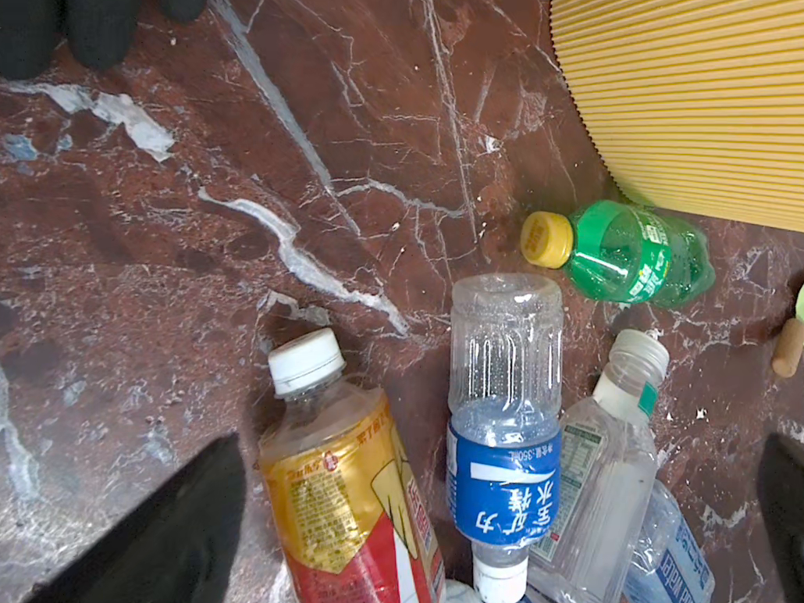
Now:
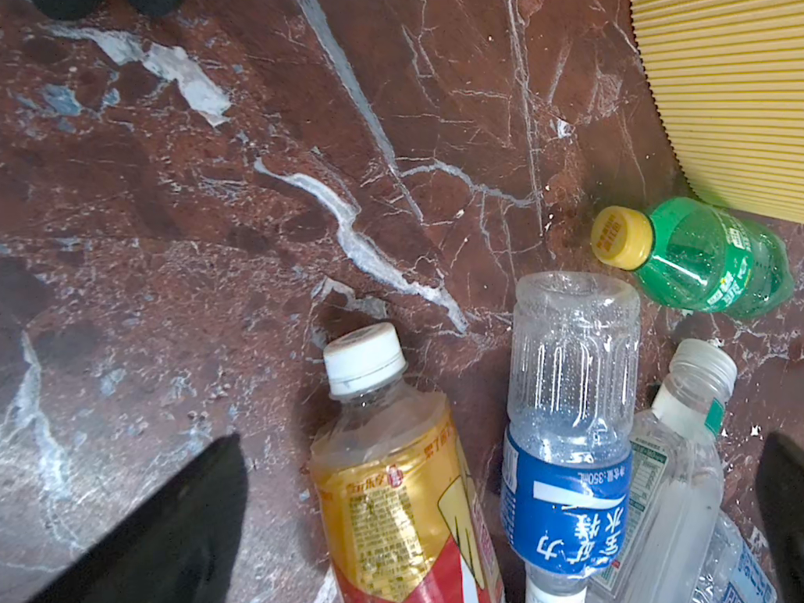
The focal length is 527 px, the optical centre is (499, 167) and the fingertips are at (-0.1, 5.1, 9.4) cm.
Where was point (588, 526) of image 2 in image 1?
[521, 499]
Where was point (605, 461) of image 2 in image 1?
[534, 439]
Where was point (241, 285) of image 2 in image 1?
[190, 301]
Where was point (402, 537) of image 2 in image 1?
[338, 514]
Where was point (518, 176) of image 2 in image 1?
[450, 190]
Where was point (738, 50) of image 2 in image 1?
[641, 66]
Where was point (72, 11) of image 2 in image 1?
[25, 70]
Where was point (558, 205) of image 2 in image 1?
[490, 213]
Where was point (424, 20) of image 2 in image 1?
[352, 56]
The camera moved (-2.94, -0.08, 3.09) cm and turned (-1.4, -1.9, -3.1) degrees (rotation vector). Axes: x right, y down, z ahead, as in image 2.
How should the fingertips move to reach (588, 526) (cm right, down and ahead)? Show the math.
Same point in image 1: (521, 499)
Lens distortion: small
Without the rotation = (521, 499) rotated by (1.4, 1.9, 3.1) degrees = (521, 483)
Shift in x = 521 − 588 = -67 px
Pixels from centre = 521 − 499 = 22 px
Depth = (focal length × move right − pixels from centre × move ahead) / shift = (527 × (-2.94) − 22 × 3.09) / (-67) = (-1549.38 − 67.98) / (-67) = -1617.36 / (-67) = 24.1 cm
Right of the camera ≈ 4.1 cm
Down from the camera ≈ 15.3 cm
From the fingertips = (right, down, depth) − fingertips = (4.1, 15.3, 24.1) − (-0.1, 5.1, 9.4) = (4.2, 10.2, 14.7) cm
Between the fingers? no
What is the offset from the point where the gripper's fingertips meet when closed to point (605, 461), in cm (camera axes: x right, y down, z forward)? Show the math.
Same point in image 1: (534, 439)
Lens distortion: small
Without the rotation = (534, 439) rotated by (1.4, 1.9, 3.1) degrees = (537, 425)
Shift in x = 537 − 605 = -68 px
Pixels from centre = 537 − 499 = 38 px
Depth = (focal length × move right − pixels from centre × move ahead) / shift = (527 × (-2.94) − 38 × 3.09) / (-68) = (-1549.38 − 117.42) / (-68) = -1666.8 / (-68) = 24.5 cm
Right of the camera ≈ 4.9 cm
Down from the camera ≈ 12.7 cm
From the fingertips = (right, down, depth) − fingertips = (4.9, 12.7, 24.5) − (-0.1, 5.1, 9.4) = (5.0, 7.6, 15.1) cm
Between the fingers? no
